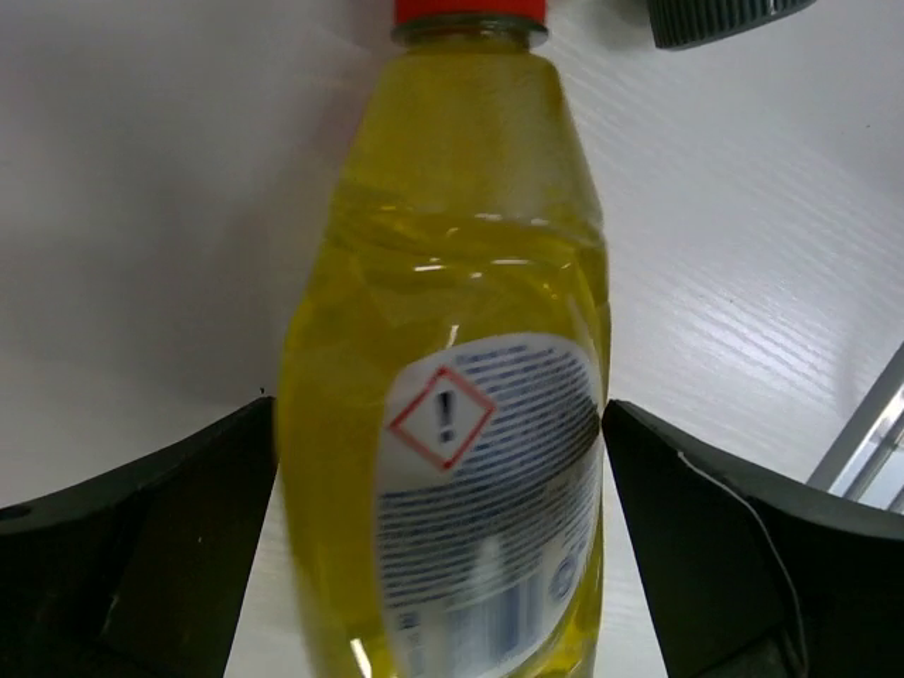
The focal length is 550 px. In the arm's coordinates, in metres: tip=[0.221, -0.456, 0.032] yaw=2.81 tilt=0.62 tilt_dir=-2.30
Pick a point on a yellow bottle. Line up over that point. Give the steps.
Yellow bottle: at (452, 424)
Going straight down, the gripper lands at: (447, 415)
Error right in the picture ≈ -0.010 m
Error up in the picture ≈ 0.018 m
Picture right, in the arm's axes = (cos(yaw), sin(yaw)) = (cos(2.81), sin(2.81)) = (-0.946, 0.326)
Picture up, in the arm's axes = (-sin(yaw), cos(yaw)) = (-0.326, -0.946)
Move = error right × picture right + error up × picture up = -0.010 × (-0.946, 0.326) + 0.018 × (-0.326, -0.946) = (0.004, -0.020) m
Target = tip + move = (0.221, -0.456) + (0.004, -0.020) = (0.225, -0.476) m
Length of the move = √(0.004² + (-0.020)²) = 0.02040 m
Lined up before the move (within 0.02 m)? 0.02040 ≥ 0.02, so no
